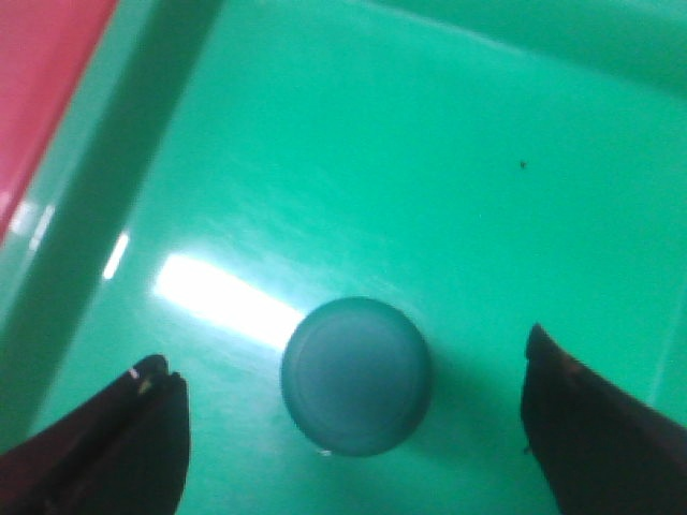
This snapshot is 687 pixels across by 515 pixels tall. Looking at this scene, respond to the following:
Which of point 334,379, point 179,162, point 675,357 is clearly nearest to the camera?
point 334,379

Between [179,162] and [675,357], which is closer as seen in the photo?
[675,357]

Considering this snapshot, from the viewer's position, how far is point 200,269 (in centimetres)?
21.2

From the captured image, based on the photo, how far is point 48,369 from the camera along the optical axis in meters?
0.204

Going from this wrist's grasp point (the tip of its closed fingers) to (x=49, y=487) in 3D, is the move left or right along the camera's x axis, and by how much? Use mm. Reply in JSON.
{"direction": "left", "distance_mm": 41}

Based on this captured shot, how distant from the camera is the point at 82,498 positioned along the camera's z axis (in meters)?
0.077

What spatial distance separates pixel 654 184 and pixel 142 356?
0.693 feet

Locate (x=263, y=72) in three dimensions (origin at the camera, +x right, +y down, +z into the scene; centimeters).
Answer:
(-3.3, -7.5, 22.9)

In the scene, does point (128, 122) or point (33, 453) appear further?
point (128, 122)

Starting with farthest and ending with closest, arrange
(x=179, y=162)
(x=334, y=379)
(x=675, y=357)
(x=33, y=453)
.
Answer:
(x=179, y=162), (x=675, y=357), (x=334, y=379), (x=33, y=453)

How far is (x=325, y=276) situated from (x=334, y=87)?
0.268 feet

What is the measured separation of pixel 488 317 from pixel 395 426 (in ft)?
0.297

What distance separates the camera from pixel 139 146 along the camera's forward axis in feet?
0.715

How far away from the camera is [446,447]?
0.194 m

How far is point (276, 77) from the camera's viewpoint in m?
0.229

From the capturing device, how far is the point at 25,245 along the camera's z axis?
0.190 m

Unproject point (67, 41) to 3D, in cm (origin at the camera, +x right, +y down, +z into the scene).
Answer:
(-11.9, -8.9, 23.3)

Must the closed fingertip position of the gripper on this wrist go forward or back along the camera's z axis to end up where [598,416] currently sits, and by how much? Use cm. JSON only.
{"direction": "back", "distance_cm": 3.0}

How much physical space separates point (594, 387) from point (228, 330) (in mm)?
144

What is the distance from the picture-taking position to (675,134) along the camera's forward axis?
0.213 m

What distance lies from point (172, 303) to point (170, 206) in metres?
0.040

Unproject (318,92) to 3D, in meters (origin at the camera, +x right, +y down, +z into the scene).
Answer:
(-0.009, -0.065, 0.226)

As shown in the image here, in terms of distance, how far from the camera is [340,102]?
22.5 centimetres

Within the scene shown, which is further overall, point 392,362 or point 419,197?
point 419,197

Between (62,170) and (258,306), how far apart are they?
0.087 metres

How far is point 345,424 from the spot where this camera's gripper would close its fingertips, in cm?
1.4

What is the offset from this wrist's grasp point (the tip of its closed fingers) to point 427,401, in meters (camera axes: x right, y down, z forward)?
(0.018, 0.006, 0.012)
